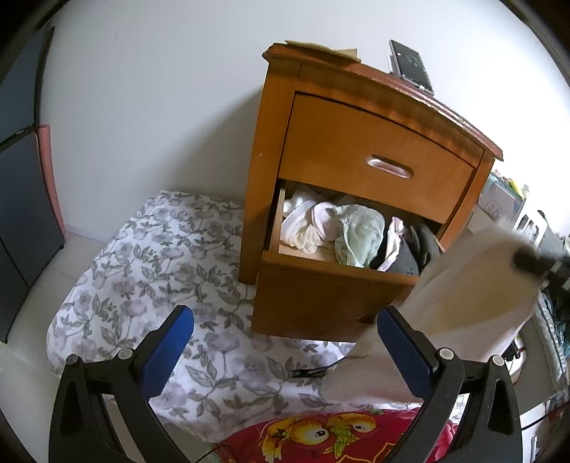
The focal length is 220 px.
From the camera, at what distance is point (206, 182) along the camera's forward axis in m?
0.729

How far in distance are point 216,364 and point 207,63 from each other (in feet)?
2.520

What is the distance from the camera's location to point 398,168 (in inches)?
12.59

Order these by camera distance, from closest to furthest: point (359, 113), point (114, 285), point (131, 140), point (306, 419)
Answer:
point (306, 419) → point (359, 113) → point (114, 285) → point (131, 140)

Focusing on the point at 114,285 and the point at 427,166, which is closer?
the point at 427,166

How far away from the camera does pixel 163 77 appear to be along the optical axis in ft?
1.539

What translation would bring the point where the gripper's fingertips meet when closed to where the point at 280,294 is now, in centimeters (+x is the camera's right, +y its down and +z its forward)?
(-0.4, 1.9, 9.8)

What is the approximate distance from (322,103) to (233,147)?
1.503ft

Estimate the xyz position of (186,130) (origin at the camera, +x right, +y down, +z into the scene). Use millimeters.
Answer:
(-325, -375, 608)

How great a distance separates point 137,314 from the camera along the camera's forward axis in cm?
36.1

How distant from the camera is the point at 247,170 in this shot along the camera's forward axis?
69.9cm

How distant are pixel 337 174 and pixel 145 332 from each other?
17.93 inches

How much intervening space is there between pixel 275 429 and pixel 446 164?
1.620 ft

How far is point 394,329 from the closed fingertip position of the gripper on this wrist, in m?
0.068

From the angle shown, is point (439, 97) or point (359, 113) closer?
point (359, 113)

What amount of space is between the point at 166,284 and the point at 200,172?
1.431ft

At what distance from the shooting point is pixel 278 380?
0.335 meters

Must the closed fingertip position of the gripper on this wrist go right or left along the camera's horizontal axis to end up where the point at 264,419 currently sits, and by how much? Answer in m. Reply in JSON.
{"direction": "left", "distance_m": 0.032}

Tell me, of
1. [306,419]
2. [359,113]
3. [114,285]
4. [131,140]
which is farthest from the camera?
[131,140]

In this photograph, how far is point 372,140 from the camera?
29.3cm

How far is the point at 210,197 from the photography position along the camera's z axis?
741mm

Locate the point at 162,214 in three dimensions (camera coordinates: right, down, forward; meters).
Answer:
(-0.391, -0.093, 0.620)

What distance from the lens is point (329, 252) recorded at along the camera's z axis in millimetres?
376

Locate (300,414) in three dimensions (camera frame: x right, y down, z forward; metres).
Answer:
(0.027, 0.287, 0.286)

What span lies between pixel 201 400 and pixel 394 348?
0.341m

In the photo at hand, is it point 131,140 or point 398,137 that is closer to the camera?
point 398,137

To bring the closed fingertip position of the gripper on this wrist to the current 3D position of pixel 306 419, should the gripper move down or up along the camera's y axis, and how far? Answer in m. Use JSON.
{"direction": "down", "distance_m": 0.196}
